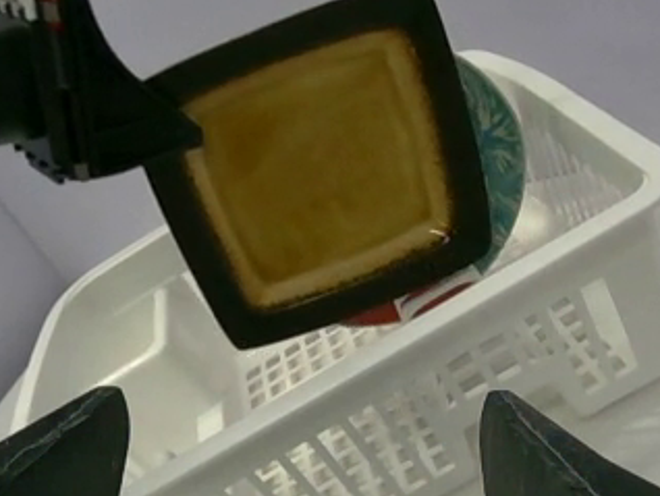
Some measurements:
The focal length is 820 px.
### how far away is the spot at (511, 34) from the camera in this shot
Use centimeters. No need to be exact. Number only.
65

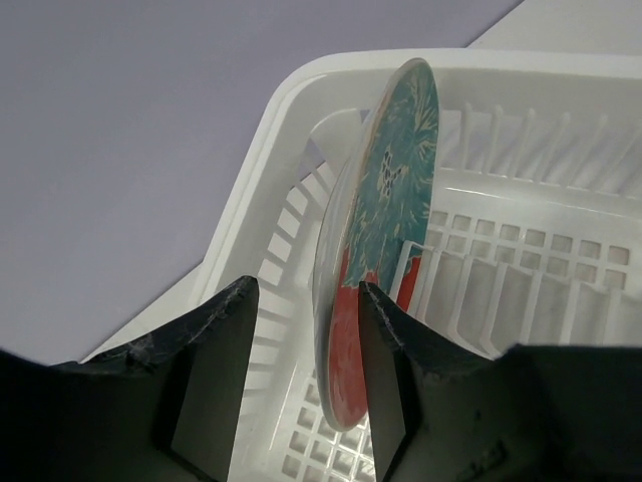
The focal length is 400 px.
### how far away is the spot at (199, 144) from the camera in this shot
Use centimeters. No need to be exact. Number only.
31

